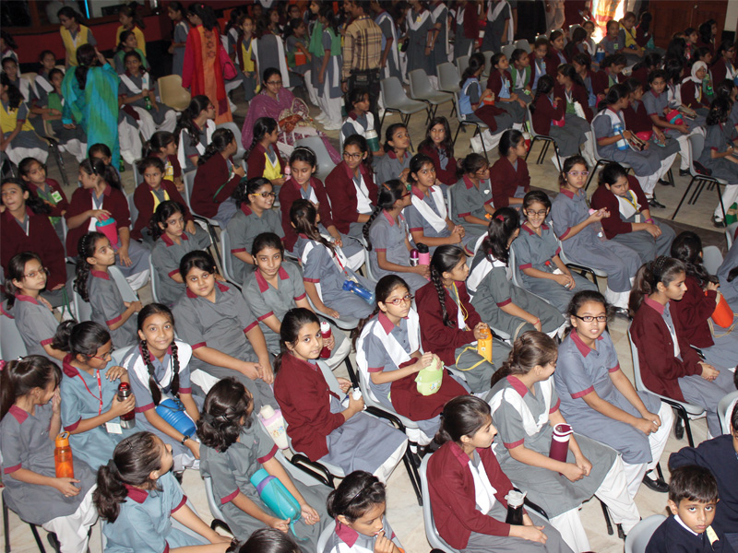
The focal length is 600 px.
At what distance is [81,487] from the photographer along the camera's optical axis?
281 cm

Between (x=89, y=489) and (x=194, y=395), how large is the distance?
2.31 feet

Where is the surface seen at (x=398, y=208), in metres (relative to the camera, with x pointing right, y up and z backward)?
(0.20, 0.47, -4.23)

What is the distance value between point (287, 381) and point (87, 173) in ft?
9.27

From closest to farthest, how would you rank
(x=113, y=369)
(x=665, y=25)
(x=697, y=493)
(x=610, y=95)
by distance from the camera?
(x=697, y=493) → (x=113, y=369) → (x=610, y=95) → (x=665, y=25)

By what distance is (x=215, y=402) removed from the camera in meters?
2.47

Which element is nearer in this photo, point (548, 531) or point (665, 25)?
point (548, 531)

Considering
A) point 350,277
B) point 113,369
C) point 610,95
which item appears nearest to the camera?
point 113,369

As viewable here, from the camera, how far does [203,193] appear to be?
502 centimetres

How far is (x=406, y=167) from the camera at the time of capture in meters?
5.57

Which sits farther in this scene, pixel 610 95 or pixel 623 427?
pixel 610 95

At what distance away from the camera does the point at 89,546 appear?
2.98 metres

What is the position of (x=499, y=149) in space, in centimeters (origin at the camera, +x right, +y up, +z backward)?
(115, 112, -532)

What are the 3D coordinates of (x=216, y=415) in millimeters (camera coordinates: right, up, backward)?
(-625, -568, -2475)

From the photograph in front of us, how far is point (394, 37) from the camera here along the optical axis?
373 inches

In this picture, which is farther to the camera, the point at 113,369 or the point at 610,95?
the point at 610,95

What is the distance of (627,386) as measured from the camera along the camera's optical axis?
10.5 feet

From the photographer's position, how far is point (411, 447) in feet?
11.1

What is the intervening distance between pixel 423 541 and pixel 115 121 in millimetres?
5531

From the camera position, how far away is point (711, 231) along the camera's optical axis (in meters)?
5.84

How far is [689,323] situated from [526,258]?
1.07 m

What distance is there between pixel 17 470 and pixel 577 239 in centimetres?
384

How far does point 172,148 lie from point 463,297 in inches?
122
